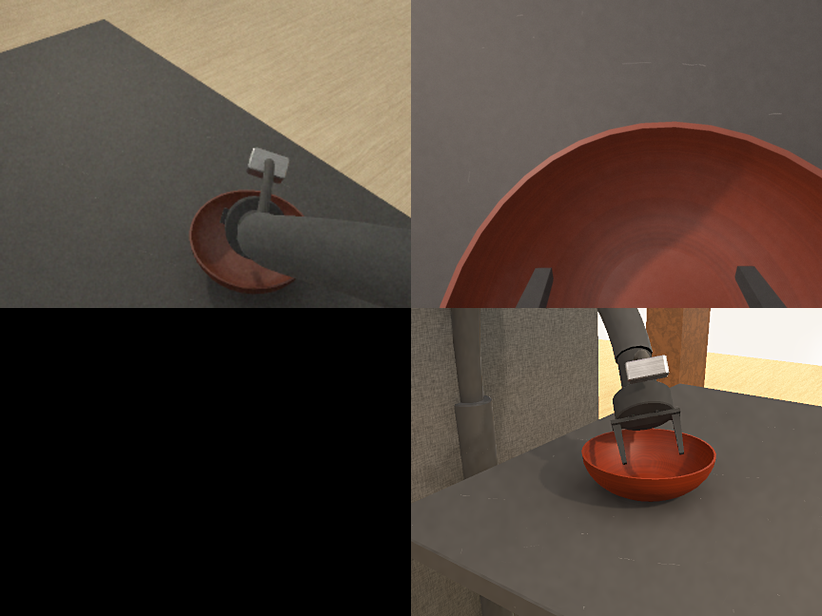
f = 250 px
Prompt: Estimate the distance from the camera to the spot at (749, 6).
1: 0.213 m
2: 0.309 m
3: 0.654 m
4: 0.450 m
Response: 1

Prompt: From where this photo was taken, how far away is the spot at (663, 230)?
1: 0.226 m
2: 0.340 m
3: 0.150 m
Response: 3

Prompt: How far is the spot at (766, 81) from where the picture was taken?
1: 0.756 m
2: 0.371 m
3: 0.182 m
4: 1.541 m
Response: 3

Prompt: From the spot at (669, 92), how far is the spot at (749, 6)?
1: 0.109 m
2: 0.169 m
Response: 1

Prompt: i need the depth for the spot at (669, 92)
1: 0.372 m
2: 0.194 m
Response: 2

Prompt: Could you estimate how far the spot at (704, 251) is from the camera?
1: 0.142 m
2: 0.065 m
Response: 1

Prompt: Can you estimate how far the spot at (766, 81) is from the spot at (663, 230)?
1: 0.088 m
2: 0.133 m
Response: 2

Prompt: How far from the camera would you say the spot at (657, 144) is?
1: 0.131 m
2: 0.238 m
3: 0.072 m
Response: 1

